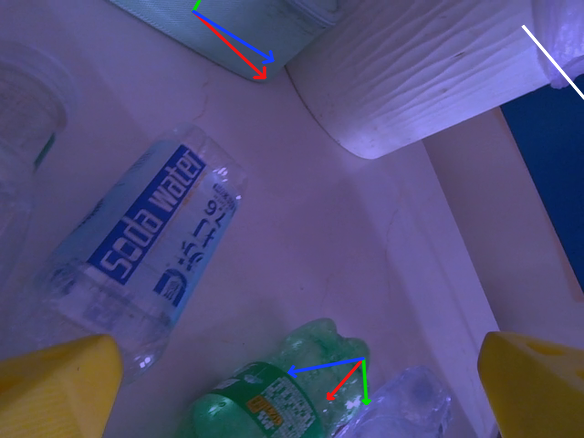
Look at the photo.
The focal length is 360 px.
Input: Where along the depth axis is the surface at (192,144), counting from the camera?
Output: The camera is 18.2cm from the surface at (192,144).
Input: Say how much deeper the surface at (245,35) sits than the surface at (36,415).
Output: Roughly 21.7cm farther from the camera.
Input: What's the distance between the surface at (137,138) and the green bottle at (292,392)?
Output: I'd say 17.5cm.
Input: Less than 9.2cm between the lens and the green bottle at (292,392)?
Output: no
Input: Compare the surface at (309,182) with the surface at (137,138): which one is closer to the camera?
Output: The nearer one is the surface at (137,138).
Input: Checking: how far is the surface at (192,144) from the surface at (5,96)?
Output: Roughly 7.6cm.
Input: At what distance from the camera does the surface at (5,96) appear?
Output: Somewhere near 13.9cm.
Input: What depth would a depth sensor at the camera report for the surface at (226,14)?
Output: I'd estimate 26.3cm.
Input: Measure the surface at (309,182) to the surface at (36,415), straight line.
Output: I get 29.7cm.
